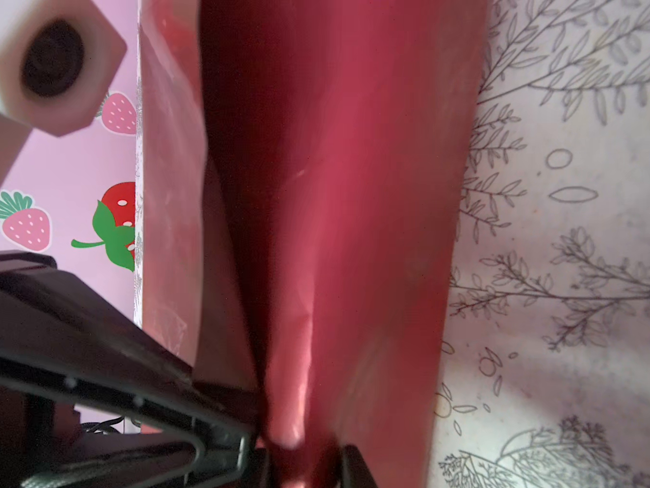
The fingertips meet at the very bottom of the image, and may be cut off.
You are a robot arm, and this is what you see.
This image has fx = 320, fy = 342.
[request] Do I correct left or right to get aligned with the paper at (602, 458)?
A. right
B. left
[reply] A. right
